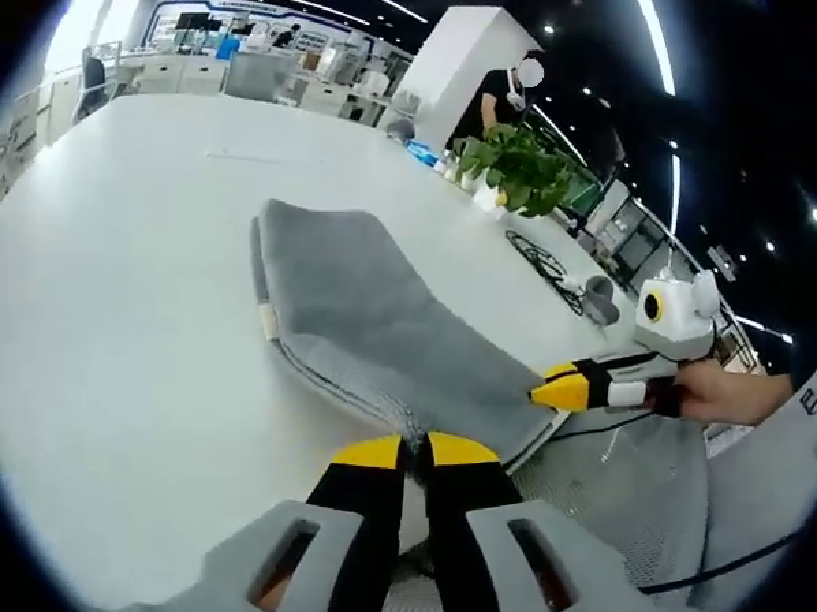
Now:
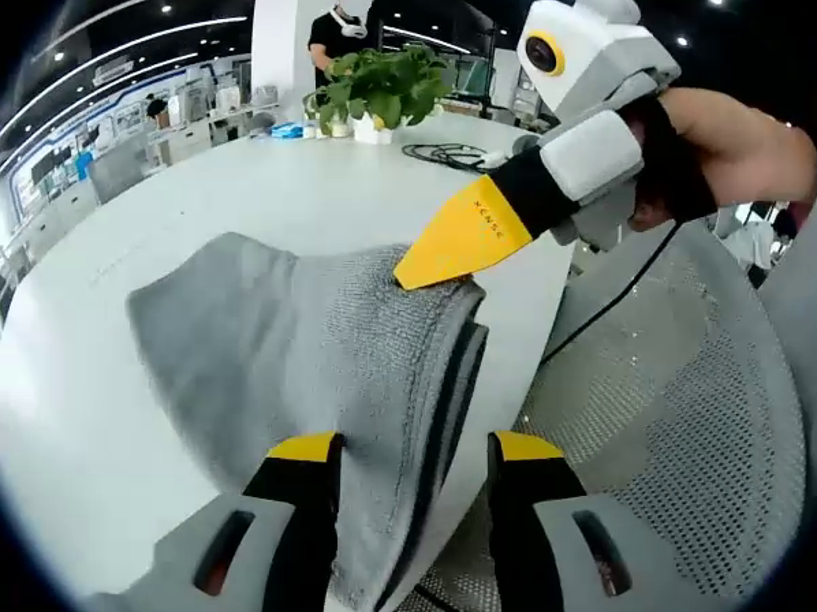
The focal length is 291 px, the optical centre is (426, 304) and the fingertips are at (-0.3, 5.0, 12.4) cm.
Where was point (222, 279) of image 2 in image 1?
[362, 252]
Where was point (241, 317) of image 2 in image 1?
[372, 293]
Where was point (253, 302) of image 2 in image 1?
[386, 291]
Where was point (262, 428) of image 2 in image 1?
[365, 387]
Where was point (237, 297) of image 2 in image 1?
[372, 275]
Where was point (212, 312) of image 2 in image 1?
[348, 270]
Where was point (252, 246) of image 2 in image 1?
[393, 247]
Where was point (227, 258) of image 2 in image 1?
[370, 240]
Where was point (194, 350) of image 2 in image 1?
[322, 286]
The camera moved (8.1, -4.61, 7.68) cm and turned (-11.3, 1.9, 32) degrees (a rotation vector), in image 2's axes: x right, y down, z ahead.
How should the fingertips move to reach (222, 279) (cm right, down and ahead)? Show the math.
Match in image 1: (362, 252)
Lens distortion: too large to triangulate
Depth: about 23.6 cm
Right of the camera: about -20.2 cm
Down from the camera: about -2.5 cm
Offset = (right, down, depth) - fingertips = (-20.2, -2.5, 23.6) - (-0.3, 5.0, 12.4) = (-19.9, -7.5, 11.2) cm
Would the fingertips close on that exact spot? no
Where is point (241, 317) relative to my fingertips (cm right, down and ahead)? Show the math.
Match in image 1: (372, 293)
Lens distortion: too large to triangulate
Depth: about 21.5 cm
Right of the camera: about -16.0 cm
Down from the camera: about 1.2 cm
Offset = (right, down, depth) - fingertips = (-16.0, 1.2, 21.5) - (-0.3, 5.0, 12.4) = (-15.7, -3.8, 9.1) cm
Would the fingertips close on that exact spot? no
